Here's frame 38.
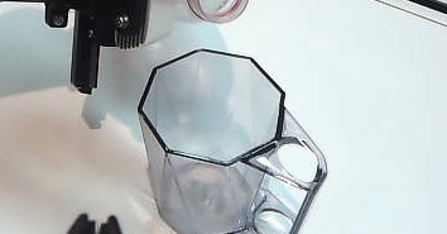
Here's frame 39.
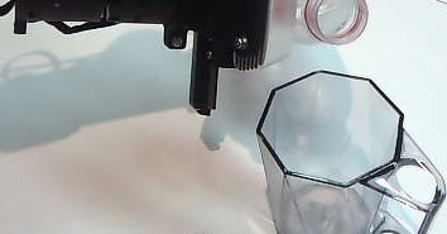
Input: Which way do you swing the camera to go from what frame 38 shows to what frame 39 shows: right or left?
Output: Left.
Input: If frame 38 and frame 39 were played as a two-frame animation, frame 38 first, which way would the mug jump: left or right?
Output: Right.
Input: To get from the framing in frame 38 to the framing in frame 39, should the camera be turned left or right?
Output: Left.
